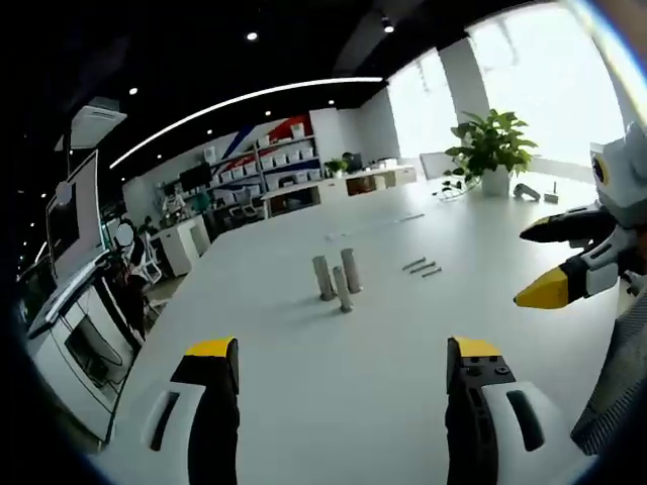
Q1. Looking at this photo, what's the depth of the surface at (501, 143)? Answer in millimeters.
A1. ~552 millimeters

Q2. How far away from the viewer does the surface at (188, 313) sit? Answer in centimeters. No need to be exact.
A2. ~33 centimeters

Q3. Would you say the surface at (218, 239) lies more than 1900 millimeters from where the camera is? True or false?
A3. False

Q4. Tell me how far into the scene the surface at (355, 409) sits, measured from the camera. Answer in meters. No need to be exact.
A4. ~0.14 meters

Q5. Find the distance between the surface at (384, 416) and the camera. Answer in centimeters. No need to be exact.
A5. ~13 centimeters

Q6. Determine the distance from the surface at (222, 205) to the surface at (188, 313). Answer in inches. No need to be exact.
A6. ~201 inches

